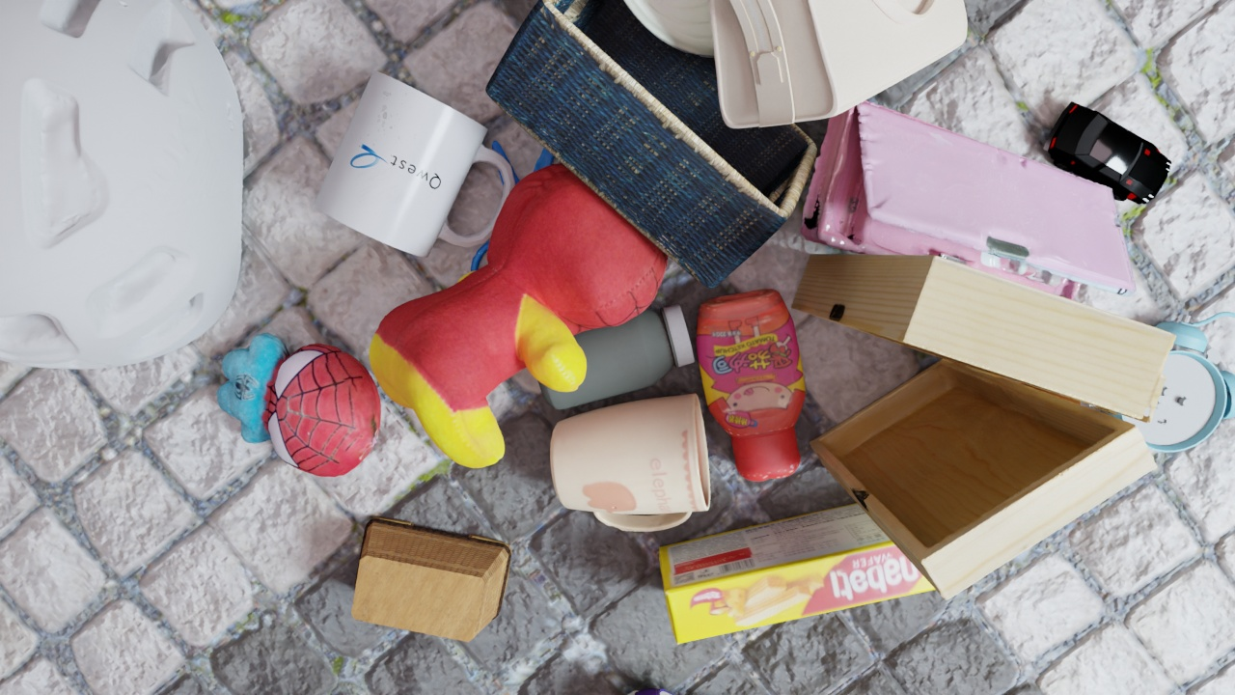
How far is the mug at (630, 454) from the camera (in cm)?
63.7
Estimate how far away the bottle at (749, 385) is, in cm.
63.8
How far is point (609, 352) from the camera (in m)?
0.60
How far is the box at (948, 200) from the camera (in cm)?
57.0
